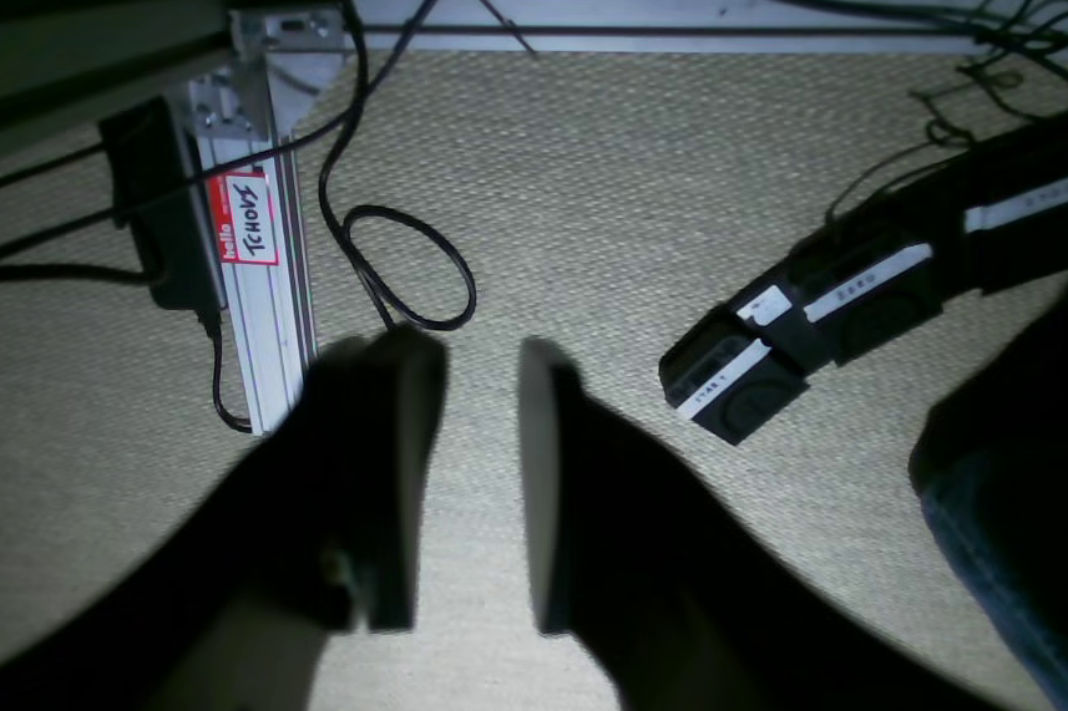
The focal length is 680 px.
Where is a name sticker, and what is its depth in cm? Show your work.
Pixel: (251, 242)
Edge pixels: (214, 225), (276, 214)
Apparent size = √((276 - 214)² + (225 - 214)²) = 63 px
True size ≈ 4.8 cm
Depth = focal length · true size / apparent size = 680 · 4.8 / 63 = 51.8 cm
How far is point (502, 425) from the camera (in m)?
0.750
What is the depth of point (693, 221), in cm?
61.7
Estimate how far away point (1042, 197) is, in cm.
49.6
